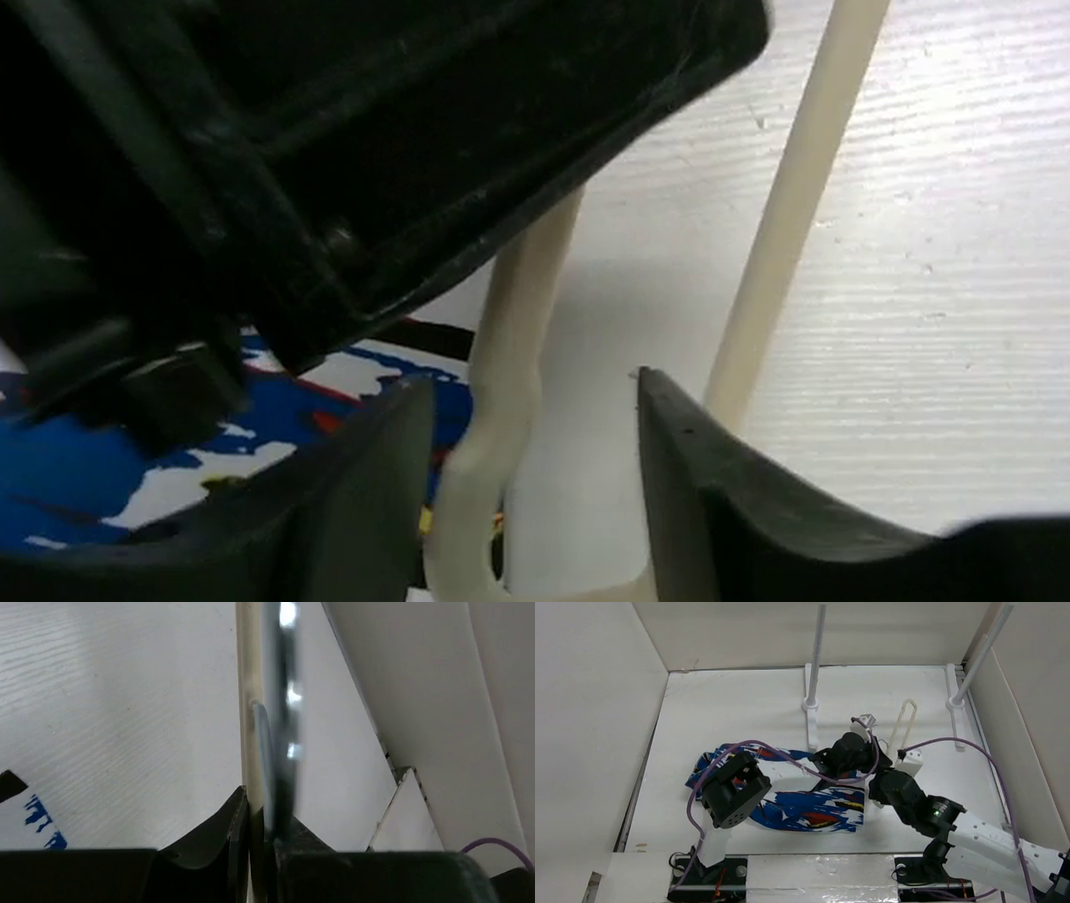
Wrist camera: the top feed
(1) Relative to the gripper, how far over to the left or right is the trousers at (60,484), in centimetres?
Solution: left 15.6
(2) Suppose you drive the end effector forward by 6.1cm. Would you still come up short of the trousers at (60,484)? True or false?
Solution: False
